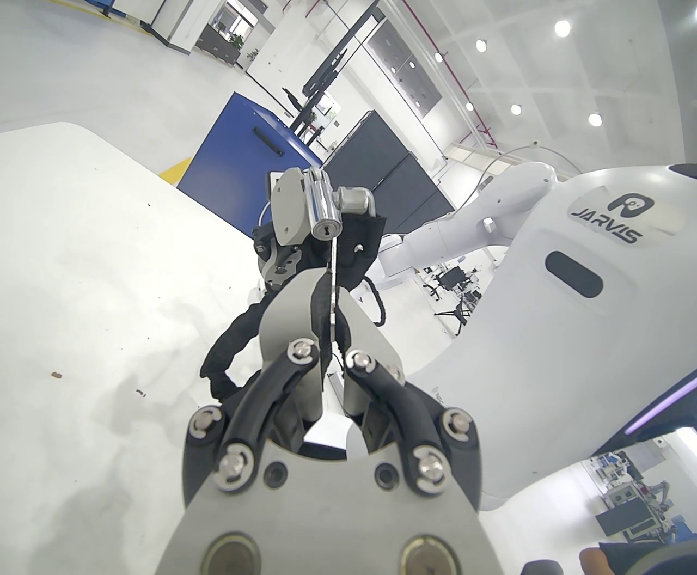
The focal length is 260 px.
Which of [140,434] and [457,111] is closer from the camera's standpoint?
[140,434]

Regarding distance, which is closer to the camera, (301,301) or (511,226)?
(301,301)

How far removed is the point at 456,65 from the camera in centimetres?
503.8

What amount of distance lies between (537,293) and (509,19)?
18.187ft

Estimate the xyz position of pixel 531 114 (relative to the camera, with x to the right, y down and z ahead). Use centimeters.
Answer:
(359.3, -320.9, 442.3)

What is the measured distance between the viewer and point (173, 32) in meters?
3.952

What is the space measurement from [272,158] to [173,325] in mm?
876

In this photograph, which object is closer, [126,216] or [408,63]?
[126,216]

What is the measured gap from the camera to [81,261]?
1.118 ft

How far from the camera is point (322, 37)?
5.164 meters

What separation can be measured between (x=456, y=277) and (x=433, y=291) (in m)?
0.597

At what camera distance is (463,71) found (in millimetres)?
4987

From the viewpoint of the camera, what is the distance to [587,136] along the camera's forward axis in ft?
12.524

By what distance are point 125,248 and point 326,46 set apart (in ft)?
23.108

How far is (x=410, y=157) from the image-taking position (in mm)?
3856

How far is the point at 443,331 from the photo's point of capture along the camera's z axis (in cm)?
494.0

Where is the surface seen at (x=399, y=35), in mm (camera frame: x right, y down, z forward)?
(1396, -5361, 5118)

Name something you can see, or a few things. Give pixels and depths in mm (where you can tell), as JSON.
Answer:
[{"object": "silver lock", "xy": [321, 203], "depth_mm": 153}, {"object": "key", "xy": [332, 272]}]
